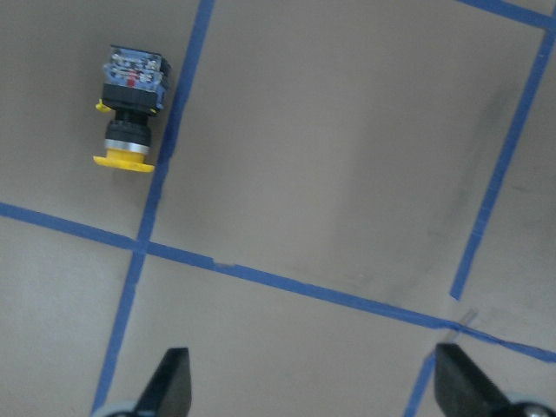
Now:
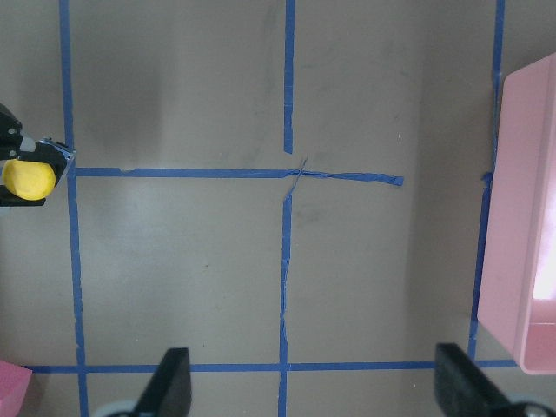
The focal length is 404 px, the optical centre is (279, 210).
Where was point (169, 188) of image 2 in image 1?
[275, 304]
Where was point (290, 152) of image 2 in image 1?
[457, 297]
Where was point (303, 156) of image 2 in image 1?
[472, 308]
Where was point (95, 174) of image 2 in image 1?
[175, 257]
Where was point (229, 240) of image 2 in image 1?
[335, 392]
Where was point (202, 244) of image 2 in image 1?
[296, 389]
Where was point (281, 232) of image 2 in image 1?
[409, 399]
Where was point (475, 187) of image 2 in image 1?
out of view
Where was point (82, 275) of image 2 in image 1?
[113, 390]
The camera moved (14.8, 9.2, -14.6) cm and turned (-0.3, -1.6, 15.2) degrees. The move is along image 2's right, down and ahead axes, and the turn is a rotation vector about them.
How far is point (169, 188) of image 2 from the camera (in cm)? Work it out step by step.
Same point in image 1: (275, 304)
Lens distortion: small
Without the rotation = (275, 304) rotated by (0.3, 1.6, -15.2) degrees = (311, 298)
Shift in x = 311 - 169 = 142 px
Pixels from centre = 311 - 279 = 32 px
Depth = (focal length * move right - pixels from centre * move ahead) / shift = (404 * 14.8 - 32 * (-14.6)) / 142 = (5979.2 - (-467.2)) / 142 = 6446.4 / 142 = 45.4 cm
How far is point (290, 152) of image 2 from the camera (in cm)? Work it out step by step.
Same point in image 1: (457, 297)
Lens distortion: small
Without the rotation = (457, 297) rotated by (0.3, 1.6, -15.2) degrees = (487, 244)
Shift in x = 487 - 290 = 197 px
Pixels from centre = 487 - 279 = 208 px
Depth = (focal length * move right - pixels from centre * move ahead) / shift = (404 * 14.8 - 208 * (-14.6)) / 197 = (5979.2 - (-3036.8)) / 197 = 9016 / 197 = 45.8 cm
